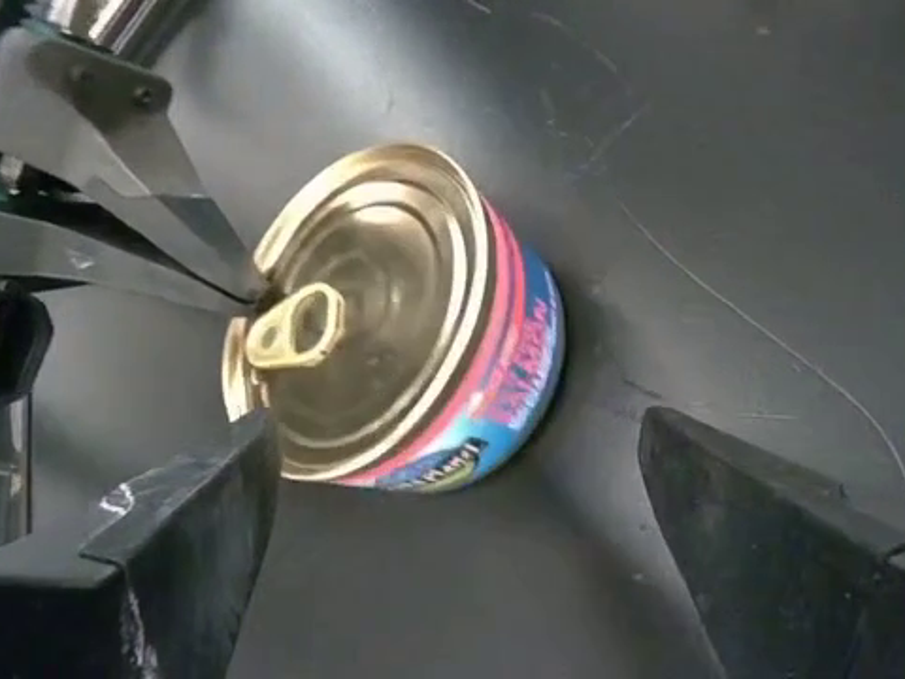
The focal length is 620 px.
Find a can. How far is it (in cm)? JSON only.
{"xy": [410, 402], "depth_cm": 13.0}
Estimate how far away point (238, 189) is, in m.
0.30
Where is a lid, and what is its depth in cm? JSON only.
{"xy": [376, 234], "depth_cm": 15.1}
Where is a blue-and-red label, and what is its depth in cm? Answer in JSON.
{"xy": [485, 423], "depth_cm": 13.6}
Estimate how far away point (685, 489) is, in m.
0.09
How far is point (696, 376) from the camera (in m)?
0.14
